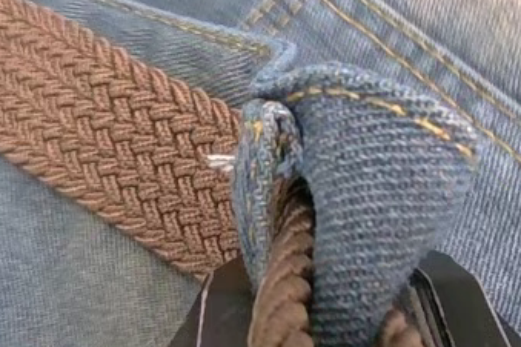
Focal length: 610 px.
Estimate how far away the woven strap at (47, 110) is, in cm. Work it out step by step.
Physical size ≈ 2.7 cm
Opposite edges: (15, 163), (95, 35)
Size in the image = √((95 − 15)² + (163 − 35)²) = 151 px
Depth = focal length × physical size / size in the image = 610 × 2.7 / 151 = 10.9 cm
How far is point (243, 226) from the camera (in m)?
0.077
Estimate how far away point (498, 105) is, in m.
0.111
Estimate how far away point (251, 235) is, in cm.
7.5
